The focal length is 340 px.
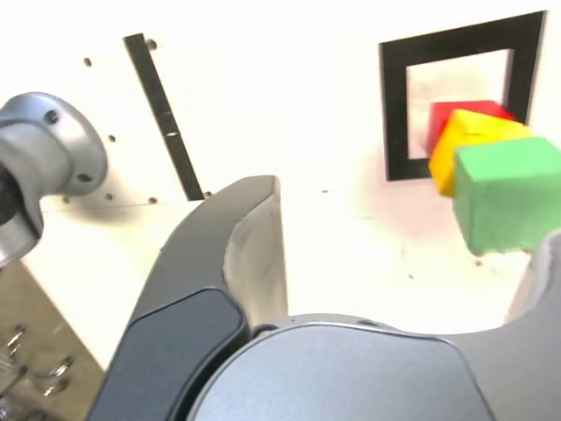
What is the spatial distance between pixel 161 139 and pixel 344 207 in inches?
6.96

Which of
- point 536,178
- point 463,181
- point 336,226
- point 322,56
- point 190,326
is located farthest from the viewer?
point 336,226

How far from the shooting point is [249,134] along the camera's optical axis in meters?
0.289

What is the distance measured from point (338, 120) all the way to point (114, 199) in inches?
9.74

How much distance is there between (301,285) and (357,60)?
0.755 feet

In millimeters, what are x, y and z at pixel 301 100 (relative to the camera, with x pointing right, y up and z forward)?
(18, 86, 265)

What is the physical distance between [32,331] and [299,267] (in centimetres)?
242.8

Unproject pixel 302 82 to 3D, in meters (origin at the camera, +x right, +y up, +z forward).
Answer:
(0.019, 0.097, 0.257)

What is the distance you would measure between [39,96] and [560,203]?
0.383 m

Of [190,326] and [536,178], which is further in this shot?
[536,178]

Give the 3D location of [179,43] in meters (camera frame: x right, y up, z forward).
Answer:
(-0.076, 0.129, 0.261)

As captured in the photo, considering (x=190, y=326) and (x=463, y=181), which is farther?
(x=463, y=181)

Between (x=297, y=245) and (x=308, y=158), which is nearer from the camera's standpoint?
(x=308, y=158)

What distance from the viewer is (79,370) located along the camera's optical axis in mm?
2244

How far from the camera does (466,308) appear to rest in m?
0.344

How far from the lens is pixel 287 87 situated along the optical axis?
26.2 cm

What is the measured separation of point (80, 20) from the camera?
26.7 centimetres

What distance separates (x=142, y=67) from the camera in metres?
0.277

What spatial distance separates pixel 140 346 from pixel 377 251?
0.949ft

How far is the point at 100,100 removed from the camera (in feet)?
0.989

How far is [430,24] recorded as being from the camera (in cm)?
22.1

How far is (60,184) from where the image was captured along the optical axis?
0.320 m

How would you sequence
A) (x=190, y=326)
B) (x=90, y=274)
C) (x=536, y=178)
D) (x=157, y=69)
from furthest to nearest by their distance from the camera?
(x=90, y=274) → (x=157, y=69) → (x=536, y=178) → (x=190, y=326)
